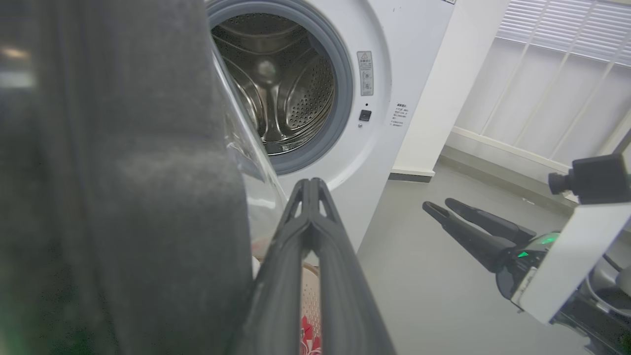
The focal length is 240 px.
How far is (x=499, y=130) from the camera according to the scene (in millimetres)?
1617

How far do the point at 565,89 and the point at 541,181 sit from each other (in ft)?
1.90

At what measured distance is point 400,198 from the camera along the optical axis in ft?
3.89

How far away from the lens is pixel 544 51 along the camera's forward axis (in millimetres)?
1349

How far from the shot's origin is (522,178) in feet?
5.20

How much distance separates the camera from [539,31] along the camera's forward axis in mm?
1334

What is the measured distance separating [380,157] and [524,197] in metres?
1.53

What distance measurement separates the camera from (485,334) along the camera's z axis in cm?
64.1

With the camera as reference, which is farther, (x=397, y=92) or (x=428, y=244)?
(x=428, y=244)

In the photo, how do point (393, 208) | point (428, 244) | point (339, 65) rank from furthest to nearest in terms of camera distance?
point (393, 208)
point (428, 244)
point (339, 65)

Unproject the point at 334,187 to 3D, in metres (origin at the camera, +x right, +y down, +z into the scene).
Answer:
(0.048, 0.039, 0.556)

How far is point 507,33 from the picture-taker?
4.729 feet

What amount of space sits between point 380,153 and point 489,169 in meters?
1.55

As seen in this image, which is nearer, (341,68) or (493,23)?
(341,68)

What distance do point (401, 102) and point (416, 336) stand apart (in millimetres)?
584

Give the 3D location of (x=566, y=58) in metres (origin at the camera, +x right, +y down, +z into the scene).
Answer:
(1.433, -0.635, 1.291)

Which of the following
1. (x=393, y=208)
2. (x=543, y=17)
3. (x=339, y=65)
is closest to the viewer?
(x=339, y=65)

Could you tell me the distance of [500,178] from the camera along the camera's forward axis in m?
1.57

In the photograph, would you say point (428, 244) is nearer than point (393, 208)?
Yes

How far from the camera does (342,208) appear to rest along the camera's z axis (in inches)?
23.32

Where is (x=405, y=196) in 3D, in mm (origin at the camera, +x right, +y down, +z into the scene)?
(462, 131, 1214)

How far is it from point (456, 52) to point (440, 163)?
0.85 metres

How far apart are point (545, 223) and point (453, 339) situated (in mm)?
1075
